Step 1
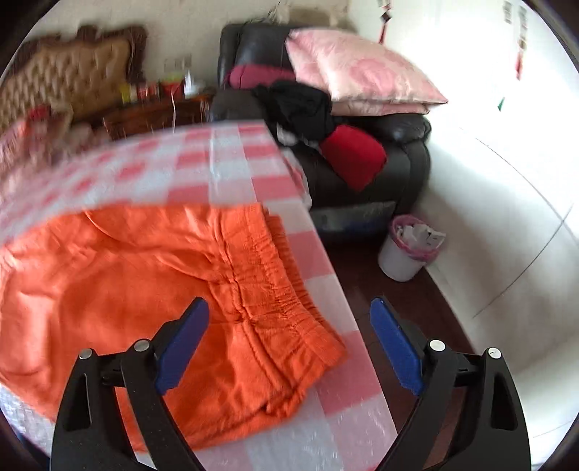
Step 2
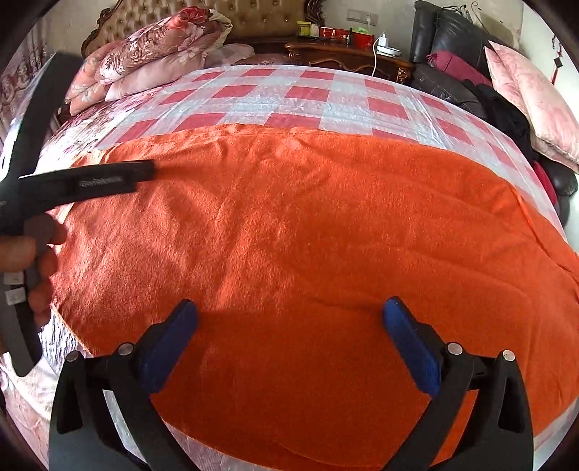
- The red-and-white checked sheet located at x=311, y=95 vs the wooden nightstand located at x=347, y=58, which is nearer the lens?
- the red-and-white checked sheet
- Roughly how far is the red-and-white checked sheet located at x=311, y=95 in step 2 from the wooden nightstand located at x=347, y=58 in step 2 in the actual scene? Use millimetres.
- 755 millimetres
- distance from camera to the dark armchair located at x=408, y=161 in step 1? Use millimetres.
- 745 millimetres
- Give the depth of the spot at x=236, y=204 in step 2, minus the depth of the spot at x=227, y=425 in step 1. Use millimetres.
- 50 millimetres
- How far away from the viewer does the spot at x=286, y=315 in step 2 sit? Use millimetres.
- 109 millimetres
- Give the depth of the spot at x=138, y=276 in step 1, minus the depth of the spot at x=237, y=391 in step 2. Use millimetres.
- 69 millimetres
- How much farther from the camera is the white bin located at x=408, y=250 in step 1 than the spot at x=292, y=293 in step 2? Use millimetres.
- 652 millimetres
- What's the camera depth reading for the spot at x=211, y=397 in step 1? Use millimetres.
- 107 millimetres
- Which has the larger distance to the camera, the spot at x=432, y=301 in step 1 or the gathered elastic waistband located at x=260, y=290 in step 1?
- the spot at x=432, y=301 in step 1
